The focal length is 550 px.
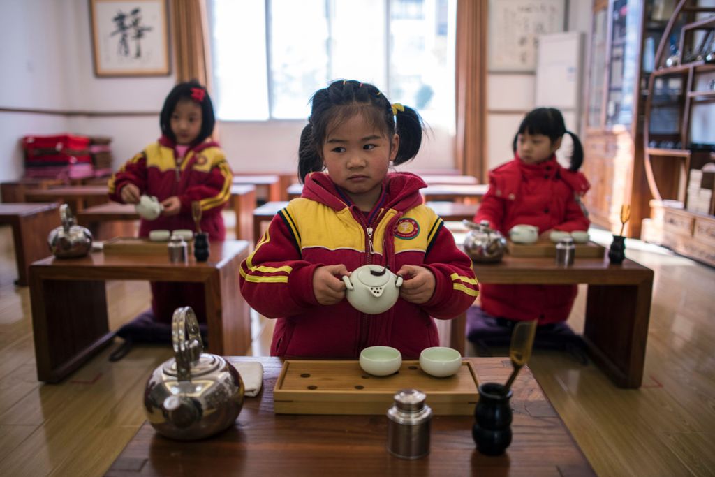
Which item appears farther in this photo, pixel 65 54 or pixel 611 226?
pixel 65 54

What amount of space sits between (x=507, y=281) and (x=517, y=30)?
5.23 m

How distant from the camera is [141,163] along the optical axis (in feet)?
8.20

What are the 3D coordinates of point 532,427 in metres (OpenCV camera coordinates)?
(0.26, 0.28, 0.80)

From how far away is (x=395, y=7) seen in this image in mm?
6449

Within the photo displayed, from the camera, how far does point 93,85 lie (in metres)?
6.47

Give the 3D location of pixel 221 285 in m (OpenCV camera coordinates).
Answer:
(-0.50, 0.17, 1.99)

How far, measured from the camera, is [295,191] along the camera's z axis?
162 inches

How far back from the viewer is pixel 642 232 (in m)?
4.64

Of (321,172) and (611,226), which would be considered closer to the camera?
(321,172)

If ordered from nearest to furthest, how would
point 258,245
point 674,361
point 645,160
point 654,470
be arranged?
point 258,245 < point 654,470 < point 674,361 < point 645,160

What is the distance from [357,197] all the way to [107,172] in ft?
19.6

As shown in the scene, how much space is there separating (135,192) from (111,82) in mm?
4837

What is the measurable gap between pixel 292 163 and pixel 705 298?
4794mm

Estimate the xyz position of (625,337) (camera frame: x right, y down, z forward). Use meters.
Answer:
(1.04, 0.38, 2.10)

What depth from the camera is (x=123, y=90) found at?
6.48 m

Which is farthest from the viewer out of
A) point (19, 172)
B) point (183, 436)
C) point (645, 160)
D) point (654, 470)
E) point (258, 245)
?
point (19, 172)

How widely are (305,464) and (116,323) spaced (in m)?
2.44

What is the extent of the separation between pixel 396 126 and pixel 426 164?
5.60 metres

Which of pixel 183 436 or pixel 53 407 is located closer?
pixel 183 436

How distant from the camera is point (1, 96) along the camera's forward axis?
5.18m

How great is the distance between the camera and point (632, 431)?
5.83ft

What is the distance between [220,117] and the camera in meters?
6.71
